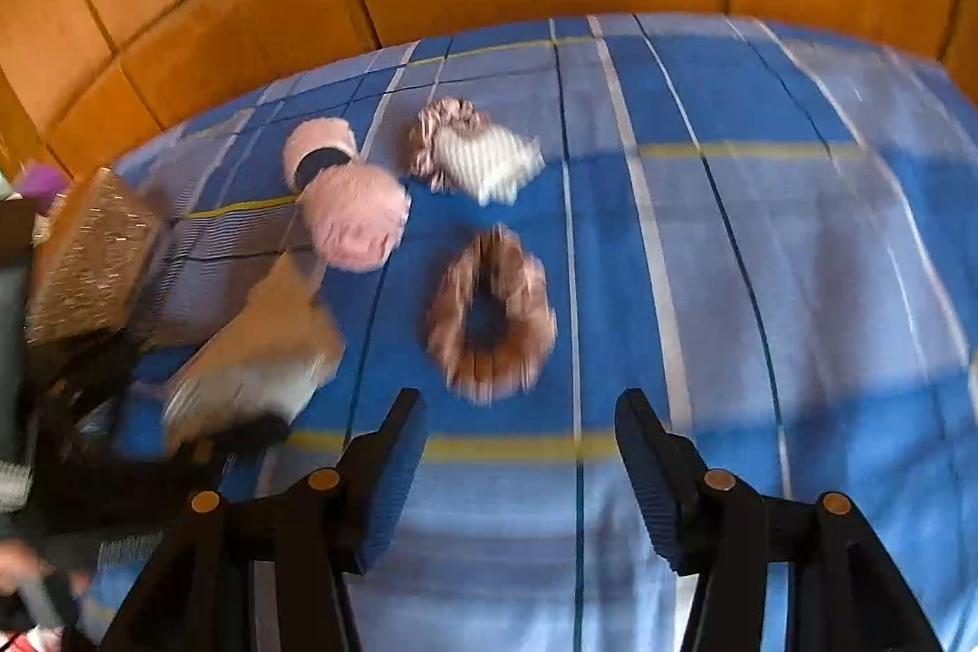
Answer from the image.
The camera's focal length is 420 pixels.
Does a 0.09 meters opening suffice to grasp the brown scrunchie seen at [492, 312] across its width?
=> Yes
Camera-to-brown scrunchie seen at [492, 312] range?
=> The depth is 0.182 meters.
